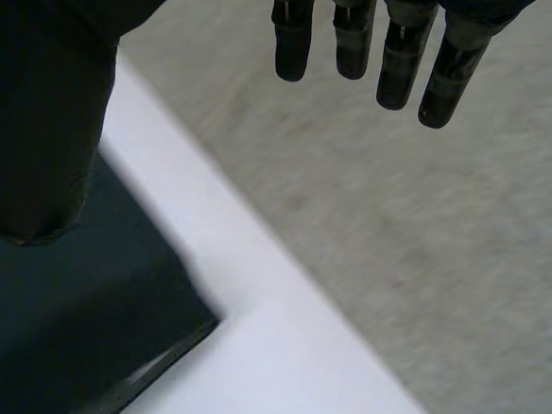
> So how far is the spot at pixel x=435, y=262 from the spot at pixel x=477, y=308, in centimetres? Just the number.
9.0
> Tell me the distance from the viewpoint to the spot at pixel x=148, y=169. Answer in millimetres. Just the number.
491
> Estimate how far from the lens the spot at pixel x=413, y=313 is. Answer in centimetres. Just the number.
57.4
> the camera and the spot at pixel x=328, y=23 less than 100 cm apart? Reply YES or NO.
YES
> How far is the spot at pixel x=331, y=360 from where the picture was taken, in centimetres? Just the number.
49.7
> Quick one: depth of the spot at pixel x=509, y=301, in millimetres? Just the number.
523
